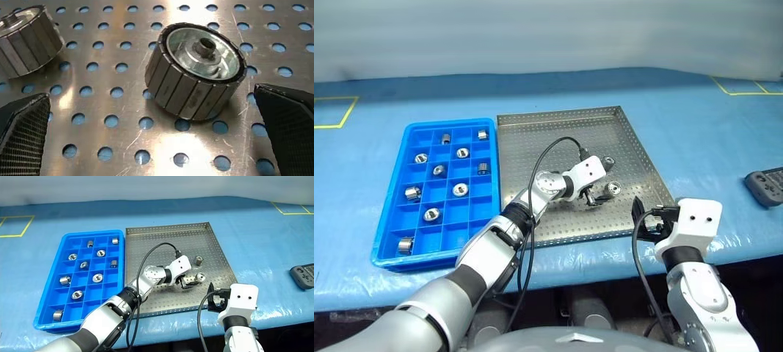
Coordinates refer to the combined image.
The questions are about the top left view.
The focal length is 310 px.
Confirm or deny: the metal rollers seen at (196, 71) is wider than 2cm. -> Yes.
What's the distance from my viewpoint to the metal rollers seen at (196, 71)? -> 12cm.
